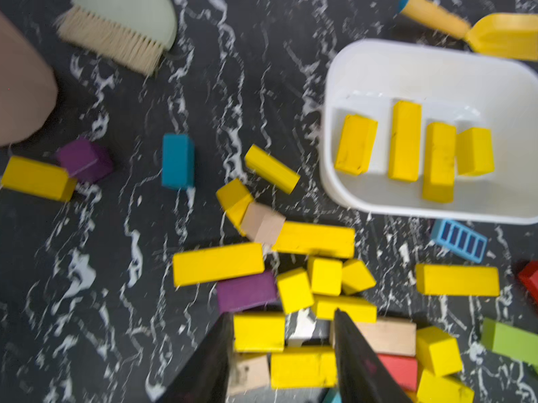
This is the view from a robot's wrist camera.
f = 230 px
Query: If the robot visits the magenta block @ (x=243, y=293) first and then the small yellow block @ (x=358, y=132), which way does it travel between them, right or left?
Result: right
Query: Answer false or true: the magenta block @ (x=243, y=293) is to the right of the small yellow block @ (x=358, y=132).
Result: false
